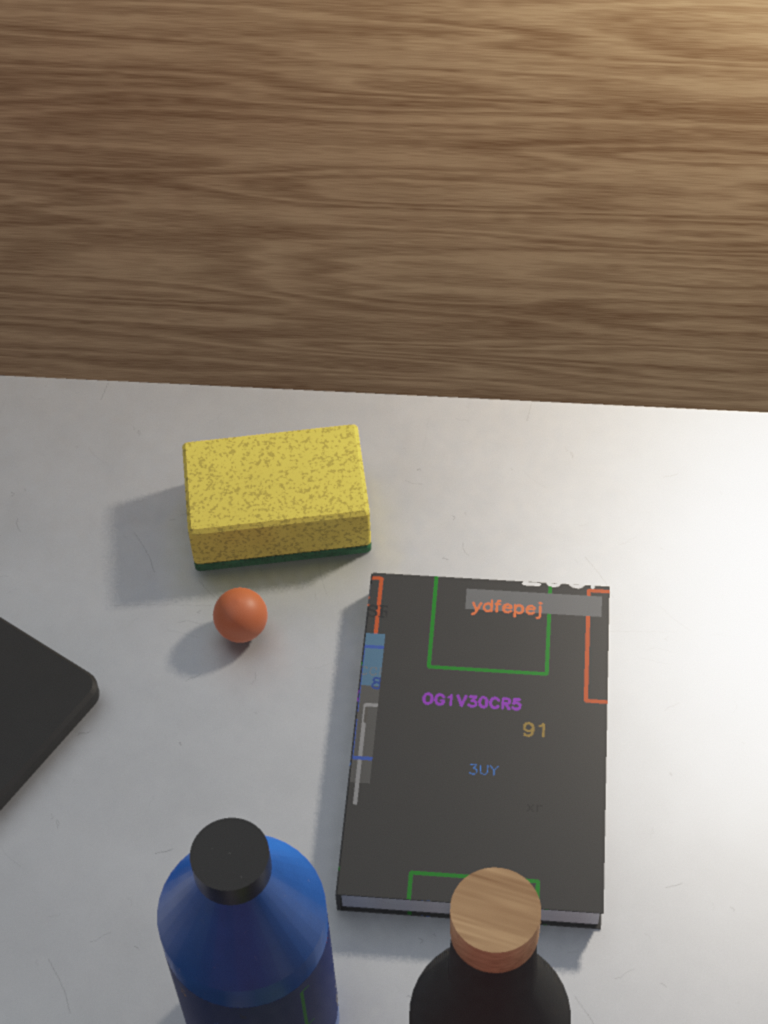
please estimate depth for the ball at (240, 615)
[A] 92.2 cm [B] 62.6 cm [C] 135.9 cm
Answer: A
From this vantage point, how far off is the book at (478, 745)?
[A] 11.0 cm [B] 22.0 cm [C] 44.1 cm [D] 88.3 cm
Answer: D
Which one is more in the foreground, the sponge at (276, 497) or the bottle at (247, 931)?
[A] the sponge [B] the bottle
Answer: B
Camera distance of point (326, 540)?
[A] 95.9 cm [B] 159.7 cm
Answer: A
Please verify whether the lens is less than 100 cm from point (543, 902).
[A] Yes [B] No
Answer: A
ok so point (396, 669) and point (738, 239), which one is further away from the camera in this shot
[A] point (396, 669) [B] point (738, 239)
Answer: B
